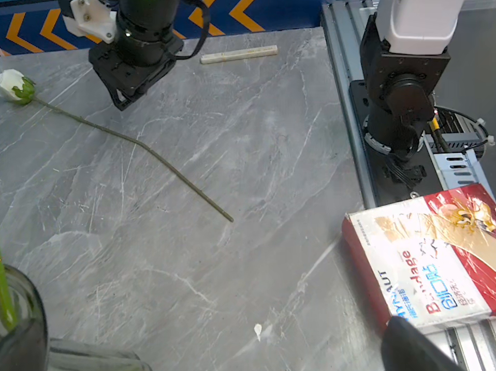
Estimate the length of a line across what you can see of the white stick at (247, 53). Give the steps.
Physical size ≈ 13.4 cm
Edges: (199, 60), (277, 49)
Apparent size = √((277 - 199)² + (60 - 49)²) = 79 px
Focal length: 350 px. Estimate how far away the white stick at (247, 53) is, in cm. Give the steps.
Depth = focal length × physical size / apparent size = 350 × 13.4 / 79 = 59.4 cm
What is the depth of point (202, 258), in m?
0.387
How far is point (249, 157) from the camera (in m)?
0.464
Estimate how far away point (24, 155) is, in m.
0.527
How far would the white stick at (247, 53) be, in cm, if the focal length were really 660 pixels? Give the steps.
Depth = focal length × physical size / apparent size = 660 × 13.4 / 79 = 111.9 cm
